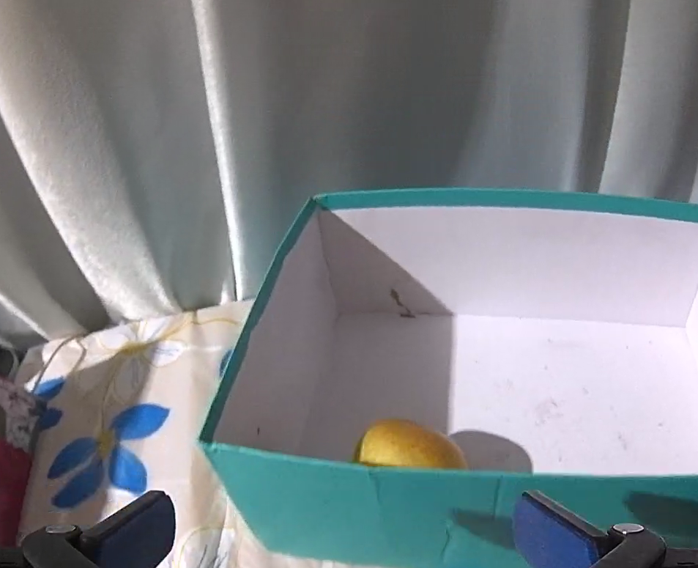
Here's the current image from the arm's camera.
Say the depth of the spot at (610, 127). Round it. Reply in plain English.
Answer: Depth: 45 cm.
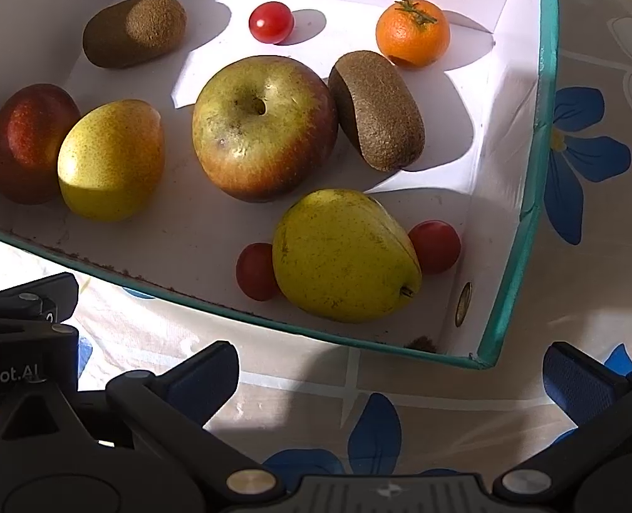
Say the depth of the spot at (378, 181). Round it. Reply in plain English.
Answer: Depth: 24 cm.
